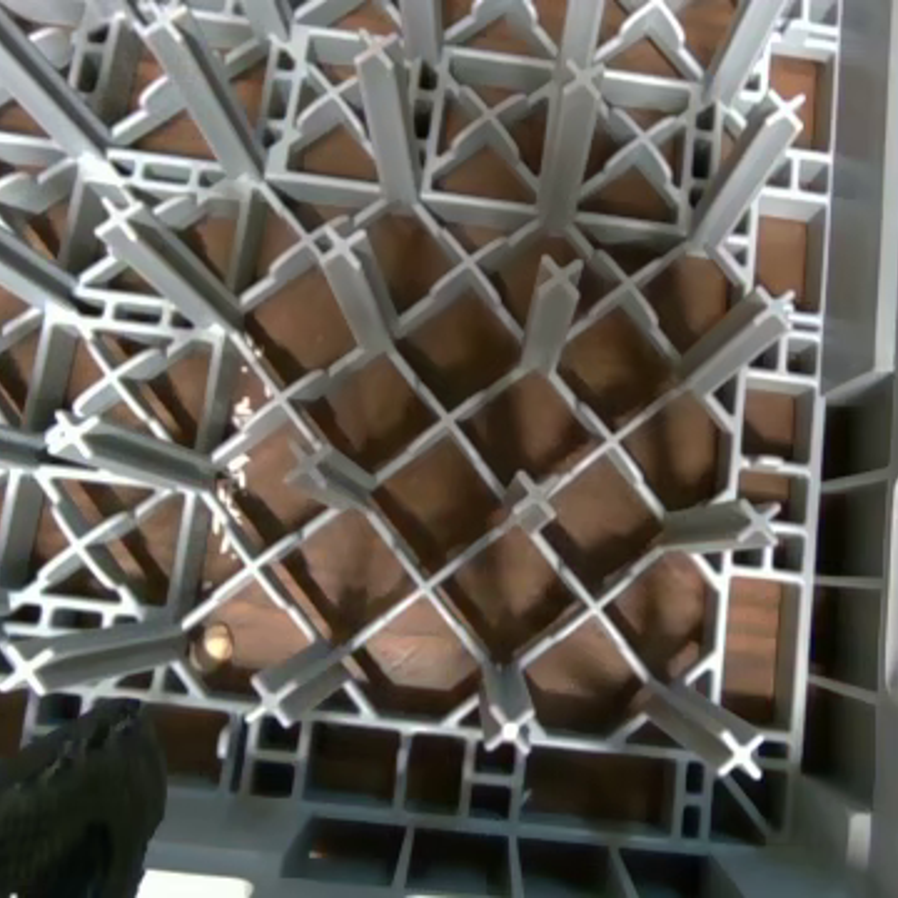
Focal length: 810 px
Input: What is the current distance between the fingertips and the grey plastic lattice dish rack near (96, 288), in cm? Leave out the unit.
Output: 24.2
